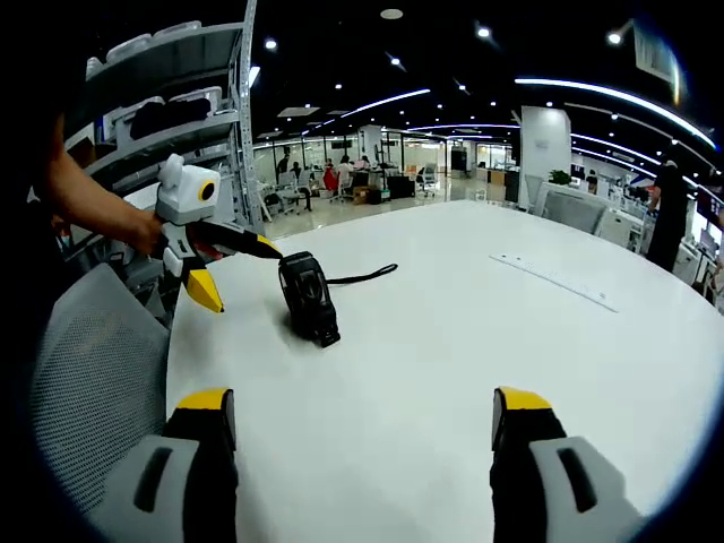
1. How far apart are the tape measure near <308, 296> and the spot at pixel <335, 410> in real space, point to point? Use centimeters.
12.1 cm
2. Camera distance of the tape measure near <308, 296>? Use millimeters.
252 mm
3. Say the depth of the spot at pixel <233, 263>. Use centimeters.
50.8 cm
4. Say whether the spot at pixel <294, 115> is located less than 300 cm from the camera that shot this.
no
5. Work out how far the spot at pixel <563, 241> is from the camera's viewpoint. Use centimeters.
51.8 cm
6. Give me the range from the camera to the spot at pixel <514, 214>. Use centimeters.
78.4 cm
